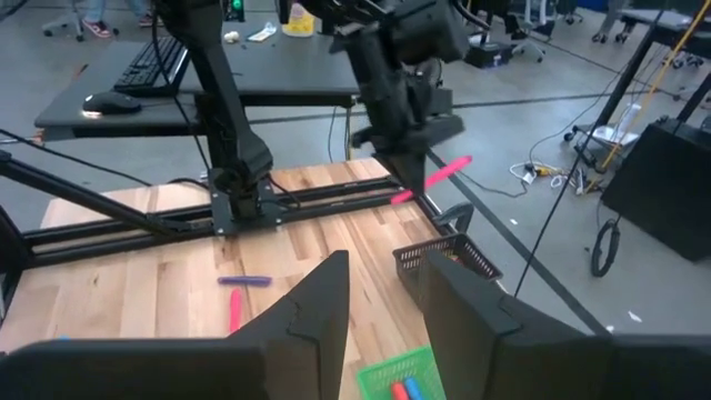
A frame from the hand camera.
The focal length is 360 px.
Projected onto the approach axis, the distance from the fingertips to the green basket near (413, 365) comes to 0.280 meters.
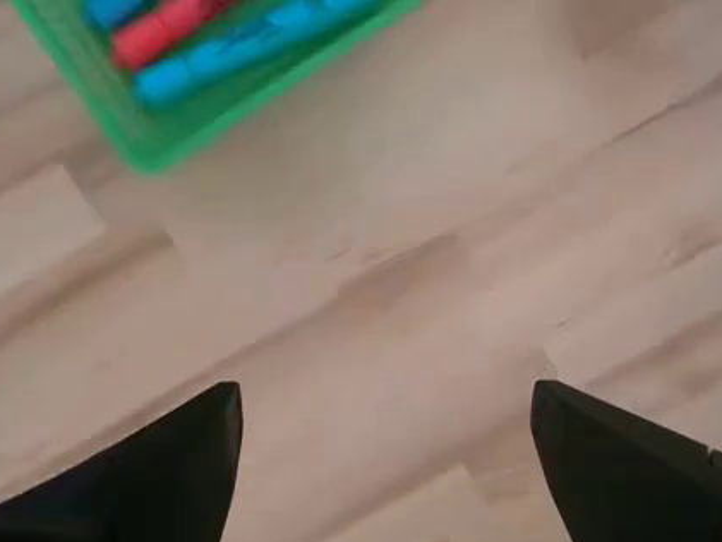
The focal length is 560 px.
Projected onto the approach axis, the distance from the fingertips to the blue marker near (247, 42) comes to 0.192 meters.
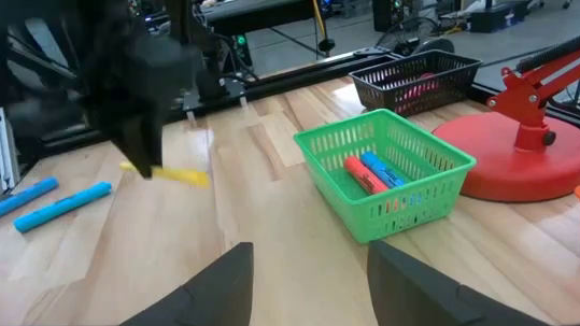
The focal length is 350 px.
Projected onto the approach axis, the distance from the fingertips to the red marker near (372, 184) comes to 0.229 meters.
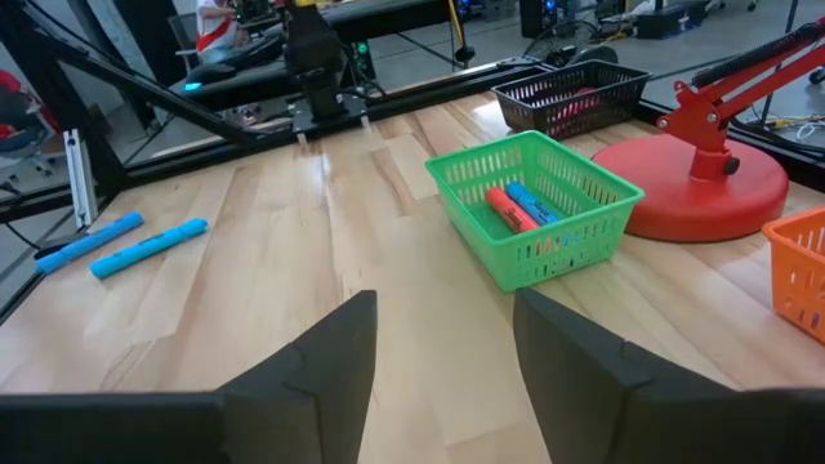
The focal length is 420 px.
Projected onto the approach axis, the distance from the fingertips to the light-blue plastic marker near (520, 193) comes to 0.272 meters.
